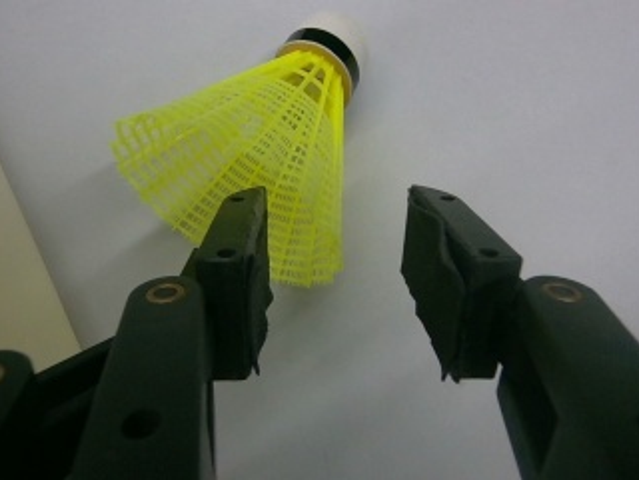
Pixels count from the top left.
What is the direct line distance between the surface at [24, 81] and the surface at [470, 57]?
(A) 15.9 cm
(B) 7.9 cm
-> A
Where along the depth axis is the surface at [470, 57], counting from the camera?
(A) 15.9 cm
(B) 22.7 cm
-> A
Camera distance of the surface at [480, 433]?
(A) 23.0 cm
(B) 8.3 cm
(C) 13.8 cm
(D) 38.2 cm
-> C
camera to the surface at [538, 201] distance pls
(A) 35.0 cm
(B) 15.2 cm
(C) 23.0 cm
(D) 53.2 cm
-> B
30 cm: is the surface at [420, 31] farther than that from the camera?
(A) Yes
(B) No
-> B
